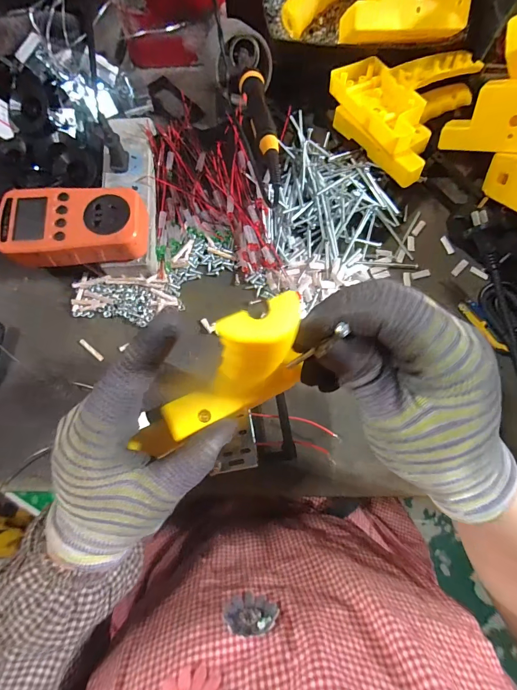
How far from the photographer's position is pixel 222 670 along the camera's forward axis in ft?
0.606

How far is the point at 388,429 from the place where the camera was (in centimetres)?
15.7

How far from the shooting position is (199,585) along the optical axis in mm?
244

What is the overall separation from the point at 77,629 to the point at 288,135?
1.564ft

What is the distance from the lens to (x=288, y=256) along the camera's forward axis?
1.156 ft

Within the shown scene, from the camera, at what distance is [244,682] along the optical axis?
7.00 inches

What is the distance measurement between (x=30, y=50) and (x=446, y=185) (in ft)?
1.510

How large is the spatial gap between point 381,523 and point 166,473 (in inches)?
14.23

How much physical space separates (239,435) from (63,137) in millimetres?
370

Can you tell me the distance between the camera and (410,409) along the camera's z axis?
150 millimetres

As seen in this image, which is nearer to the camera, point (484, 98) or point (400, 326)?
point (400, 326)

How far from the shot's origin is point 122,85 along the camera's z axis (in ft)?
1.197

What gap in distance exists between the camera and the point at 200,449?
18.0cm

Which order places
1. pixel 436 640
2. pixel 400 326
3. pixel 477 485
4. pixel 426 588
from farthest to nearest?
pixel 426 588
pixel 436 640
pixel 477 485
pixel 400 326

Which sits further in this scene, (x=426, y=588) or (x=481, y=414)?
(x=426, y=588)

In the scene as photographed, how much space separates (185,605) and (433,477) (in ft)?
0.634

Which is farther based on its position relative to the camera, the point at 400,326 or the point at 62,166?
the point at 62,166

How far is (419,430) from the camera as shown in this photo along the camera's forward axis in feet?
0.488

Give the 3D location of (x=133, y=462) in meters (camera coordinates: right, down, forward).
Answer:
(-0.066, 0.062, 0.173)

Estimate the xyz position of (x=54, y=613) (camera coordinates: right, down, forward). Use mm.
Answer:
(-114, 151, 183)

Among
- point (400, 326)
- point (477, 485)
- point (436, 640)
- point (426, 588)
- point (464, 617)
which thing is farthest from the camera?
point (426, 588)

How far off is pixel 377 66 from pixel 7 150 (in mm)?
416

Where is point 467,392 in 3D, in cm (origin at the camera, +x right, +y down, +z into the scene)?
(8.7, 2.0, 13.5)
